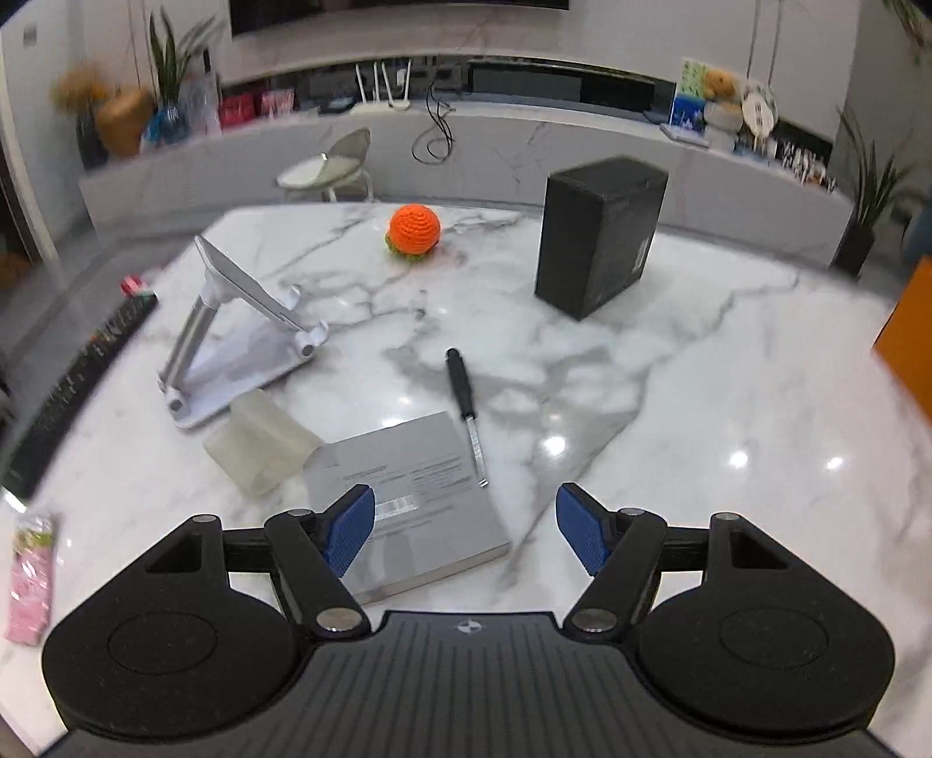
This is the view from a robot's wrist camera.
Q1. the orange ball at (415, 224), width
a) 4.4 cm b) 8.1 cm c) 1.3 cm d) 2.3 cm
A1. a

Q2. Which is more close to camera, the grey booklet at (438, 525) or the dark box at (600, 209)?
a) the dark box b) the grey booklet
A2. b

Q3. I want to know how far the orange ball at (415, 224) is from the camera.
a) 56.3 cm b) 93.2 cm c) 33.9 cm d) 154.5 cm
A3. c

